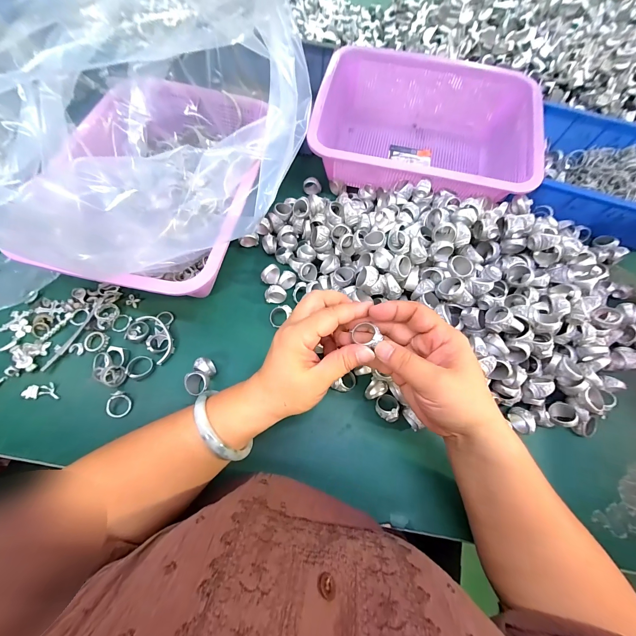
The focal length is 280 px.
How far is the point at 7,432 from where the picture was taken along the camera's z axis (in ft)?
0.93

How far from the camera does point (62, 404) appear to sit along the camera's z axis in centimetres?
30.0

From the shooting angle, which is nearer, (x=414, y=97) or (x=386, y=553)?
(x=386, y=553)

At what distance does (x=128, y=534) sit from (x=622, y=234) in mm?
659

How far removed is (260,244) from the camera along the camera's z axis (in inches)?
15.34

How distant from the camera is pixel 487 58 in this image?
1.602 ft

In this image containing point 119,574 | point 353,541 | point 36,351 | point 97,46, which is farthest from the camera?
point 36,351

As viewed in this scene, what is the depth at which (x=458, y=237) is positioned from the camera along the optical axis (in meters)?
0.31

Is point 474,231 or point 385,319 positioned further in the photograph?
point 474,231

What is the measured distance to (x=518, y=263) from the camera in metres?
0.30

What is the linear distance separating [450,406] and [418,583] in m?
0.12

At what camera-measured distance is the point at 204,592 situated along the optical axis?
0.506 ft

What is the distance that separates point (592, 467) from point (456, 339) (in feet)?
0.83

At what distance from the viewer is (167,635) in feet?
0.45

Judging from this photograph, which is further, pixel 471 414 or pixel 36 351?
pixel 36 351

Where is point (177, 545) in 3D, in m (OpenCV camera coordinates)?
(-0.089, 0.145, 0.181)

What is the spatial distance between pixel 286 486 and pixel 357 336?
0.16 m

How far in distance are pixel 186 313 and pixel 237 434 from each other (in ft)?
0.59

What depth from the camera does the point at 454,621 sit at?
17.6 cm

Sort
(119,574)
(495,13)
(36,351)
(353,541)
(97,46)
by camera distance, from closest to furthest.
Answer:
(119,574) < (353,541) < (97,46) < (36,351) < (495,13)

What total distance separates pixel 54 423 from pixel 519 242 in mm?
523

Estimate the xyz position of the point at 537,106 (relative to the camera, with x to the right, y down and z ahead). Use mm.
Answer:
(295, -285, 384)

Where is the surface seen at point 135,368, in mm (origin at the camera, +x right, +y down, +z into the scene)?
(-203, 56, 316)
